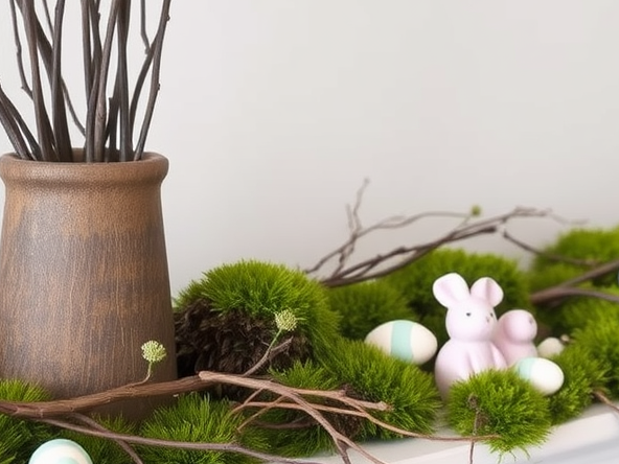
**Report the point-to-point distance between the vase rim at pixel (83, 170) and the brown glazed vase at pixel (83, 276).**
Roughly 0.08 m in a straight line.

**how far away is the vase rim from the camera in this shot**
The camera is 1.10 m from the vase rim.

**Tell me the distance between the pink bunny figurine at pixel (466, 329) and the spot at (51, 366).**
Just about 0.39 m.

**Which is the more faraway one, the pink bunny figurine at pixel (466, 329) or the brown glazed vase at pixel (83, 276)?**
My answer is the pink bunny figurine.

